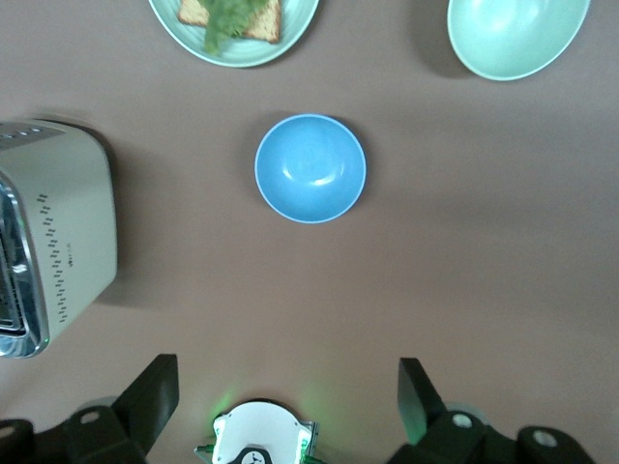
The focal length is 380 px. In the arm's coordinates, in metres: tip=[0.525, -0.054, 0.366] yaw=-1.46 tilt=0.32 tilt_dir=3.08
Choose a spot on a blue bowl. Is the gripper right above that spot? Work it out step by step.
Blue bowl: pixel (310, 159)
Where the gripper would land: (319, 175)
Offset right in the picture ≈ -0.011 m
Offset up in the picture ≈ 0.020 m
Picture right, in the arm's axes = (cos(yaw), sin(yaw)) = (cos(-1.46), sin(-1.46)) = (0.111, -0.994)
Picture up, in the arm's axes = (-sin(yaw), cos(yaw)) = (0.994, 0.111)
Move = offset right * picture right + offset up * picture up = -0.011 * (0.111, -0.994) + 0.020 * (0.994, 0.111) = (0.019, 0.013) m
New position = tip + move = (0.525, -0.054) + (0.019, 0.013) = (0.544, -0.041) m
Length of the move = sqrt(0.019^2 + 0.013^2) = 0.023 m
Lined up (within 0.02 m)? 0.023 >= 0.02, so no
